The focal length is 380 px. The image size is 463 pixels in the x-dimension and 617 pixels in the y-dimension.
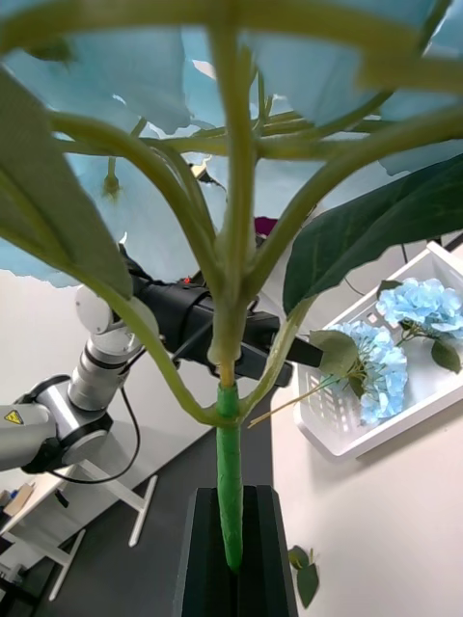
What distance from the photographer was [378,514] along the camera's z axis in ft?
1.809

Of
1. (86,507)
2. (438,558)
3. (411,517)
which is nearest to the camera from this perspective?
(438,558)

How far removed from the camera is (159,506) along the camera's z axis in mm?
2749

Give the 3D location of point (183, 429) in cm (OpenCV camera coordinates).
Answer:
(-33.5, 93.6, 296.2)

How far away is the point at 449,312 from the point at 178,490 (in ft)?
8.283

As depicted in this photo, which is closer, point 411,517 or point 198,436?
point 411,517

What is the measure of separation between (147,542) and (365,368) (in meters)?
2.477

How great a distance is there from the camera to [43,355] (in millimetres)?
2587

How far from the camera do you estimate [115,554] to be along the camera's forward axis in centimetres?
273.7

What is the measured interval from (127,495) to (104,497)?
1.573 feet

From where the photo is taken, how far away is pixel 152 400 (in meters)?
2.841

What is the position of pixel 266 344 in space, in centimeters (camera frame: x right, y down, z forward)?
(4.2, 3.7, 40.1)

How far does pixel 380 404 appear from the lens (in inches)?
25.29

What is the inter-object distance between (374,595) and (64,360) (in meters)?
2.507

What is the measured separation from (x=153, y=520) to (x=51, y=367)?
129.9 centimetres

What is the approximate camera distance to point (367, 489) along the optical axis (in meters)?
0.596

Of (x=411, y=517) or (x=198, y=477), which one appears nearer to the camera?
(x=411, y=517)

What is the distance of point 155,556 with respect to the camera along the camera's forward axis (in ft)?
7.617

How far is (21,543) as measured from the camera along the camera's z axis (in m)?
3.387

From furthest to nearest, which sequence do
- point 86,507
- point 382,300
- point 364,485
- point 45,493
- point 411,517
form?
point 86,507
point 45,493
point 382,300
point 364,485
point 411,517

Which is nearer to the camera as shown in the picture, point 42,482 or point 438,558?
point 438,558

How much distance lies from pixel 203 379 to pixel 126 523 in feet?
4.430

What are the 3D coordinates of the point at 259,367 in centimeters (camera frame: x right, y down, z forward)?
(3.4, 5.9, 38.6)
